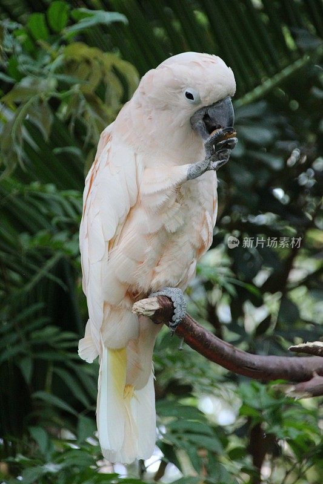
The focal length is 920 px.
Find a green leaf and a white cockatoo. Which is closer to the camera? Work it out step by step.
Green leaf: at (93, 19), depth ~ 116.4 cm
White cockatoo: at (148, 230), depth ~ 102.0 cm
Compare the depths: 102.0 < 116.4
Closer to the camera: white cockatoo
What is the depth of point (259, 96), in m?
1.534
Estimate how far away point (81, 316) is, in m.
1.460
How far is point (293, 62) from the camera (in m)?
1.549
